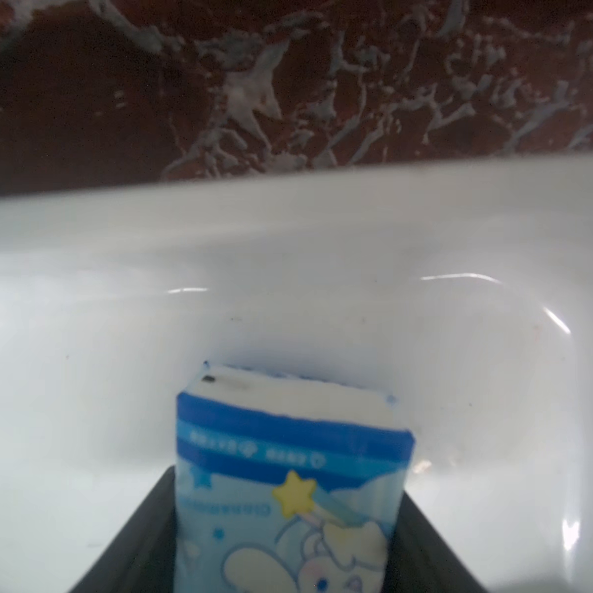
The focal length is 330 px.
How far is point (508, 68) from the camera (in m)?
0.093
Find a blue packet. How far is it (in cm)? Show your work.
Location: (293, 451)
Endpoints: (175, 478), (403, 483)
Size in pixels = √((403 - 175)² + (483 - 478)²) = 228 px
True size ≈ 4.8 cm
Distance from the camera = focal length × true size / size in pixels = 330 × 4.8 / 228 = 6.9 cm
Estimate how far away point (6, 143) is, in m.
0.103
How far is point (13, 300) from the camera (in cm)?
10.5
